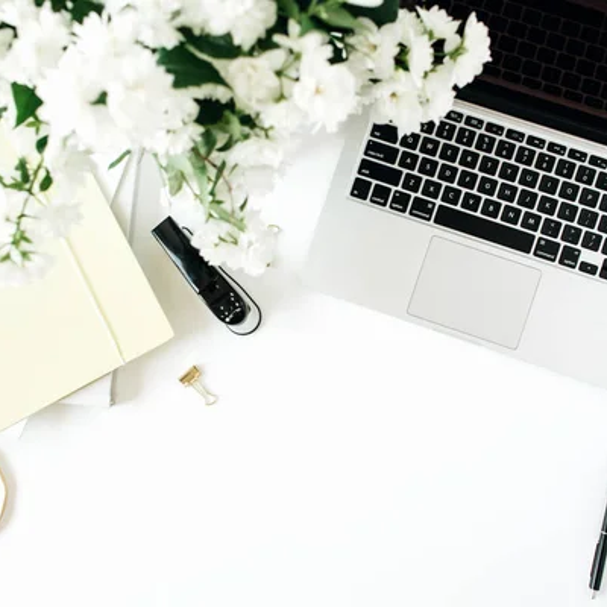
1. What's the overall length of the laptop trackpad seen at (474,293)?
It comes to about 10.4 cm.
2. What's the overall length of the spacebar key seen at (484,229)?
It comes to about 9.1 cm.
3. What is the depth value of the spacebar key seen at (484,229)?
Its depth is about 96.9 cm.
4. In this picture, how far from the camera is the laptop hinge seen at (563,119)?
Maybe 96.0 cm.
